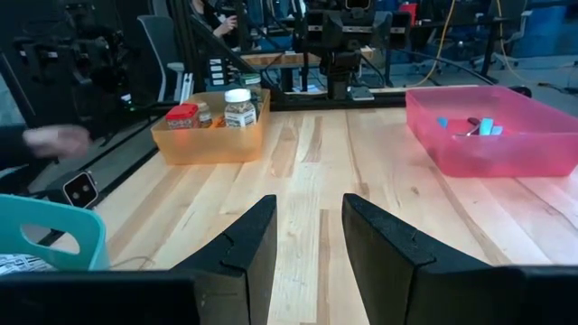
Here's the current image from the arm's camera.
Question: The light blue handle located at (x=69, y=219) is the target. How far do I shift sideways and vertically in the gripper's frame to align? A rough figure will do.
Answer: 0.17 m left; 0.05 m down

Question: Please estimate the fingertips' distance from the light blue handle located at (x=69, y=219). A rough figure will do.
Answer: 0.19 m

